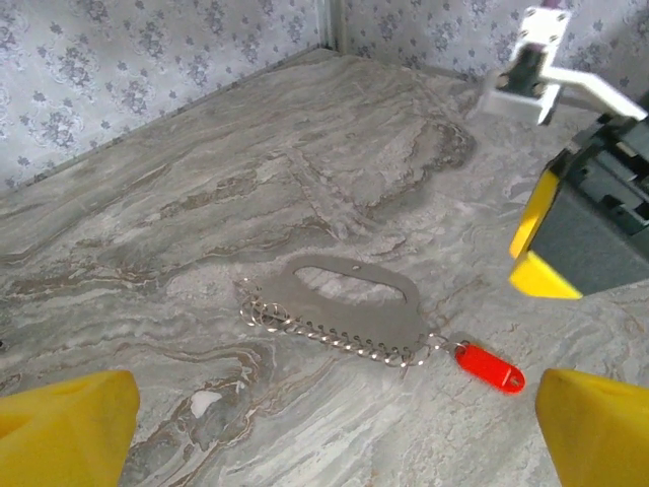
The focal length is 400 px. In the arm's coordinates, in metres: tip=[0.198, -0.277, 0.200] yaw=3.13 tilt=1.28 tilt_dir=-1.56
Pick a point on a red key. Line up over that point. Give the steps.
Red key: pixel (477, 360)
Going straight down, the gripper lands: below the picture
Offset right in the picture ≈ 0.090 m
Offset up in the picture ≈ 0.109 m
Picture right, in the arm's axes = (cos(yaw), sin(yaw)) = (cos(3.13), sin(3.13)) = (-1.000, 0.012)
Picture up, in the arm's axes = (-sin(yaw), cos(yaw)) = (-0.012, -1.000)
Move = offset right × picture right + offset up × picture up = 0.090 × (-1.000, 0.012) + 0.109 × (-0.012, -1.000) = (-0.091, -0.108) m
Goal = tip + move = (0.198, -0.277) + (-0.091, -0.108) = (0.107, -0.385) m
Length of the move = √((-0.091)² + (-0.108)²) = 0.141 m
Lined up before the move (within 0.02 m)? 0.141 ≥ 0.02, so no
